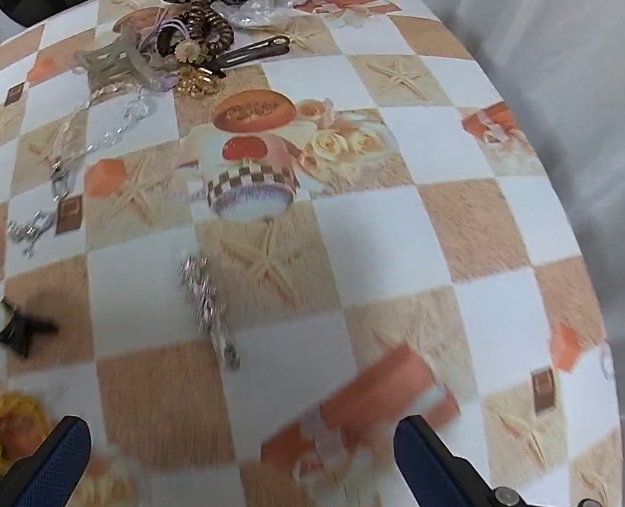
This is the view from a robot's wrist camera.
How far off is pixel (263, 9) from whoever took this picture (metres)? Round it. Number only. 0.25
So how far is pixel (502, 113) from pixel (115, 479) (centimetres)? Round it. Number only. 37
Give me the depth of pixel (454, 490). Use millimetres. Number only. 68
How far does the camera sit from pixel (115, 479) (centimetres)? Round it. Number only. 14
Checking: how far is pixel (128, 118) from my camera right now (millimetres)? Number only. 219
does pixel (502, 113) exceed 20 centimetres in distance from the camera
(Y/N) Y
